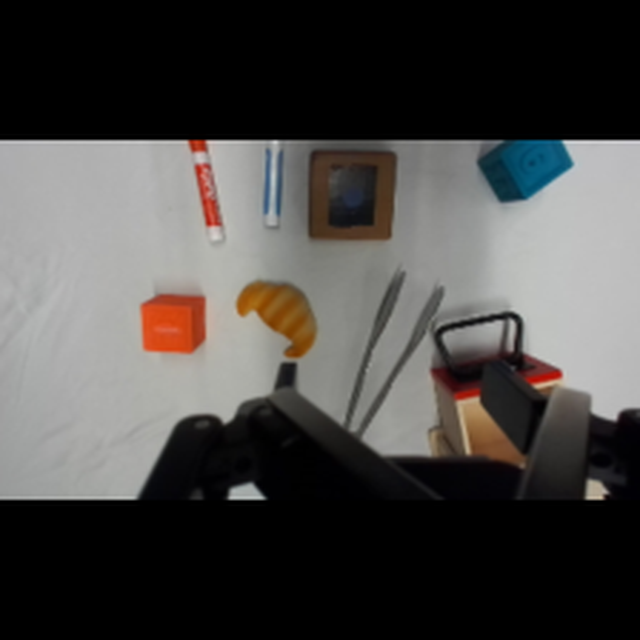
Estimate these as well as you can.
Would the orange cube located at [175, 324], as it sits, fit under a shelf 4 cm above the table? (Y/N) N.
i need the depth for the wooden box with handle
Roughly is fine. It's about 39 cm away.
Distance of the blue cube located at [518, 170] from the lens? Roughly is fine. 35 cm.
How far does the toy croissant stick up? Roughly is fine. It's 2 cm tall.
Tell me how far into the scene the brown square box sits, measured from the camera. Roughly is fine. Estimated at 36 cm.
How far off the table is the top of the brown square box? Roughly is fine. Its top is 4 cm up.
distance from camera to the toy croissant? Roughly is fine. The camera is 41 cm from the toy croissant.
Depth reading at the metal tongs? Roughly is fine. Close to 43 cm.
